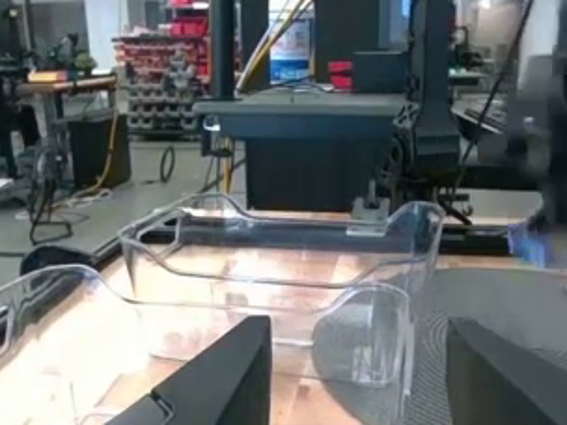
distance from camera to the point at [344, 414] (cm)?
The depth is 39.0cm.

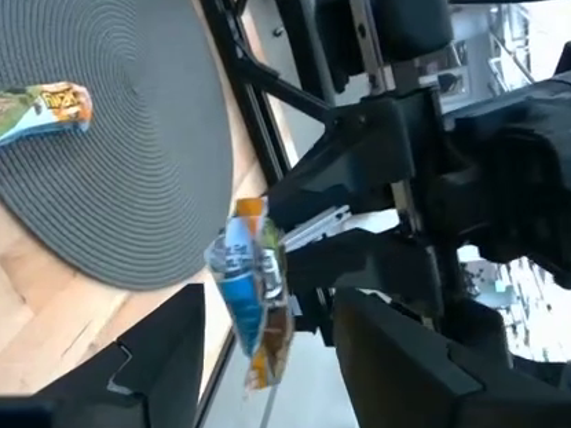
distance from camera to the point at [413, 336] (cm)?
The depth is 8.0cm.

